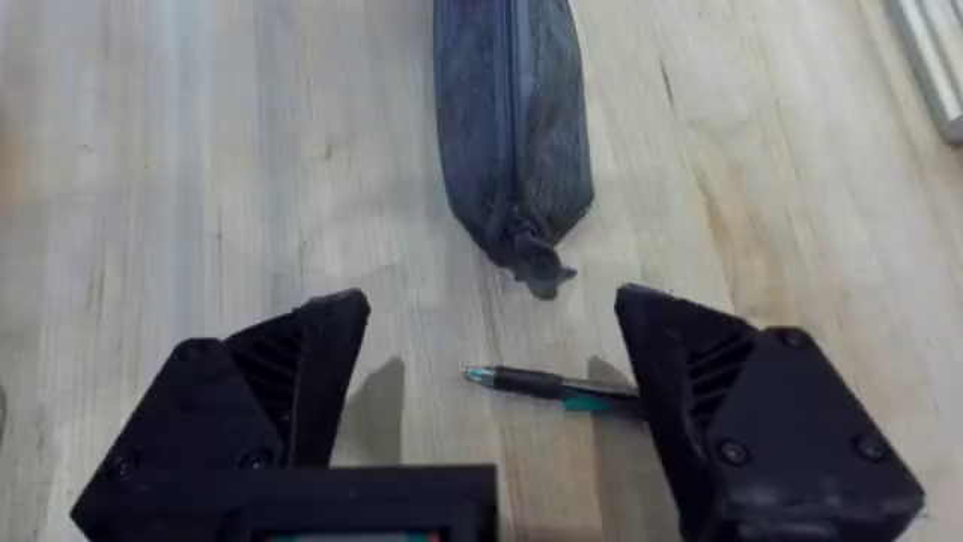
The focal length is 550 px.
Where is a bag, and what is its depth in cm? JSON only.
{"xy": [509, 89], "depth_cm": 23.8}
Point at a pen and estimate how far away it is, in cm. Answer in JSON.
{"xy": [587, 396], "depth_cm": 27.7}
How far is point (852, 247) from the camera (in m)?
0.315
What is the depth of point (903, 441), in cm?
28.4
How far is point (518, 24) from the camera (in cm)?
23.9
